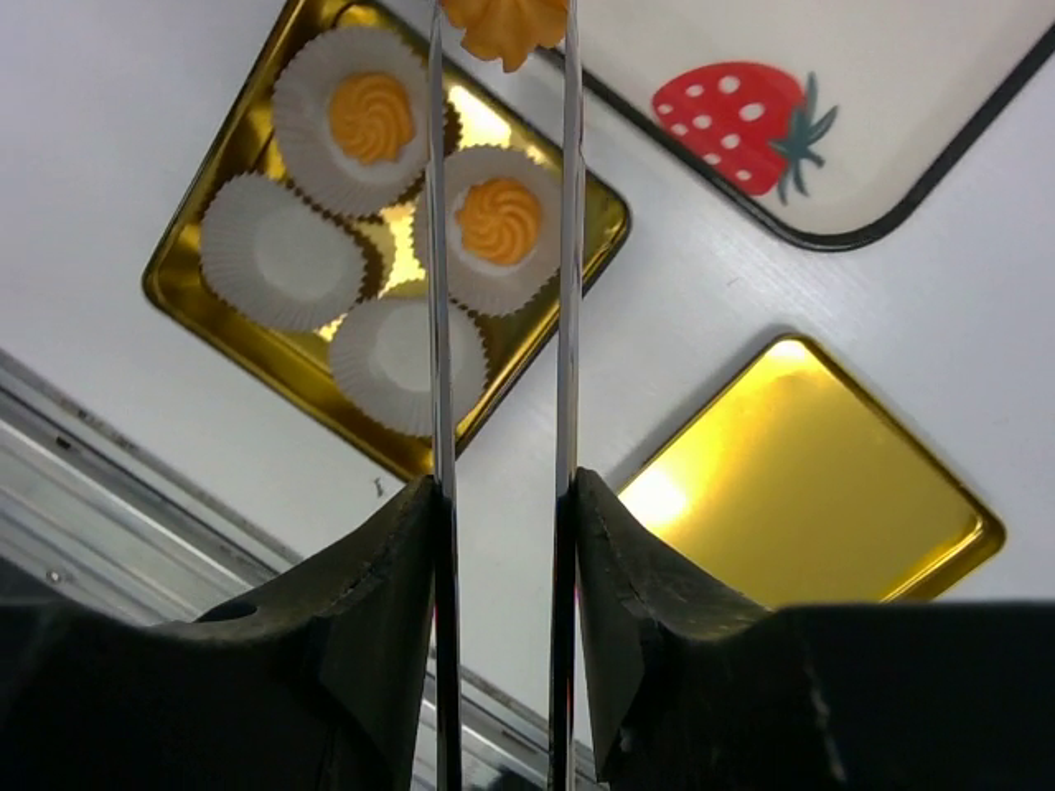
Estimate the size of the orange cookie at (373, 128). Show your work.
True size ~ 4.1 cm
Edge pixels: (359, 73), (381, 160)
Apparent size = sqrt((381 - 359)**2 + (160 - 73)**2) = 90 px
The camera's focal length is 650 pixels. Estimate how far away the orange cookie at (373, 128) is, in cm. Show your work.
Distance = focal length * true size / apparent size = 650 * 4.1 / 90 = 29.6 cm
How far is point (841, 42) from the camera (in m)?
0.29
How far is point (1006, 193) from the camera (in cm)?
30.6
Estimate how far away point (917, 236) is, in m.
0.32
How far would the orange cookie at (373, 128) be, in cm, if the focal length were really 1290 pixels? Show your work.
Distance = focal length * true size / apparent size = 1290 * 4.1 / 90 = 58.8 cm
